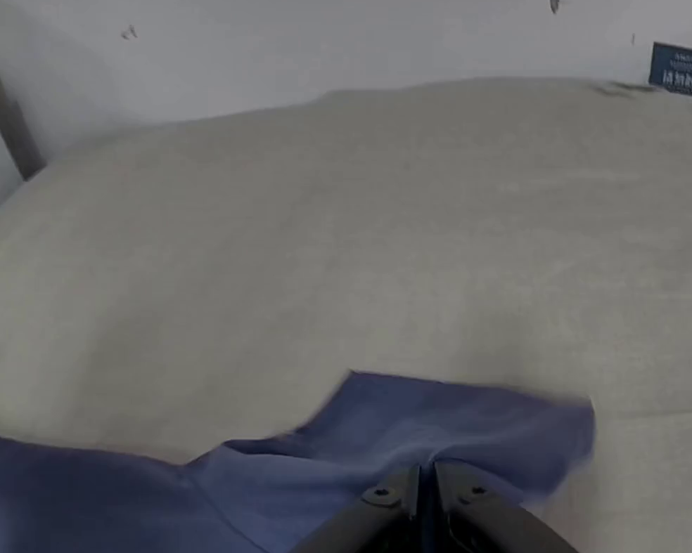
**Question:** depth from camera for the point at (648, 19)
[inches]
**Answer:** It's about 20.7 in away.

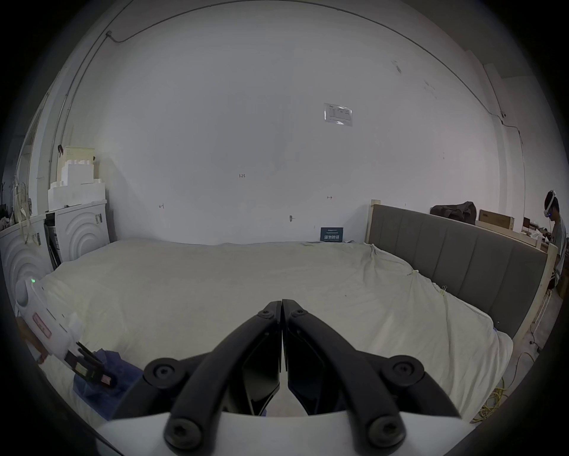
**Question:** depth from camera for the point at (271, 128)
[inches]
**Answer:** It's about 39.9 in away.

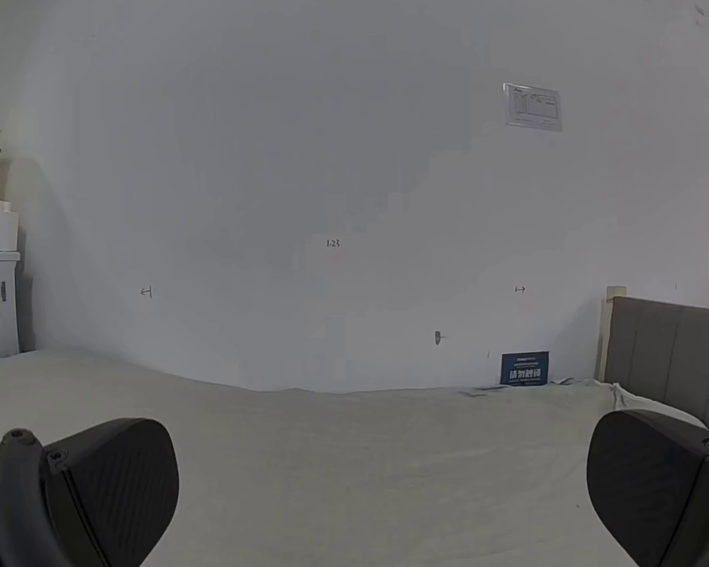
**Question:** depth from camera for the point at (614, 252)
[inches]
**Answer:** It's about 43.7 in away.

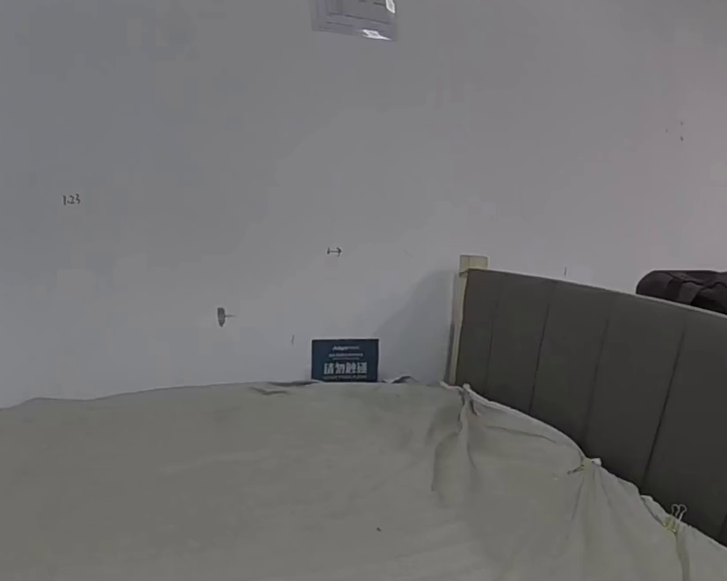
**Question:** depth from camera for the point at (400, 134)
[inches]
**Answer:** It's about 49.5 in away.

